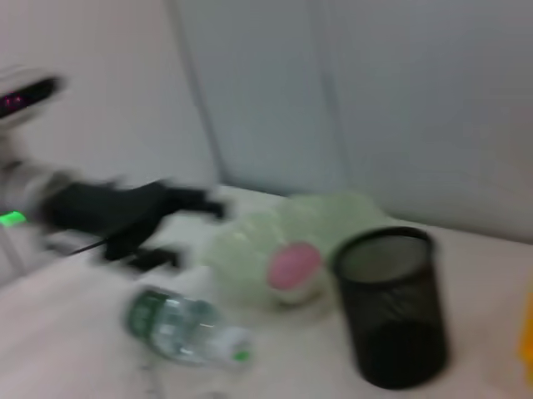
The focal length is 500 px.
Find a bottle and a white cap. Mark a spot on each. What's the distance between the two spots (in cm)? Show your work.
Bottle: at (186, 330), depth ~ 48.0 cm
White cap: at (231, 342), depth ~ 44.5 cm
Difference across the image ~ 4.6 cm
Depth difference = 48.0 - 44.5 = 3.5 cm
Distance = sqrt(difference across the image**2 + depth difference**2) = sqrt(4.6**2 + 3.5**2) = 5.8 cm
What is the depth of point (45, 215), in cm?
44.2
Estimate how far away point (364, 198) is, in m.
0.599
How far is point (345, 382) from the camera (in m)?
0.419
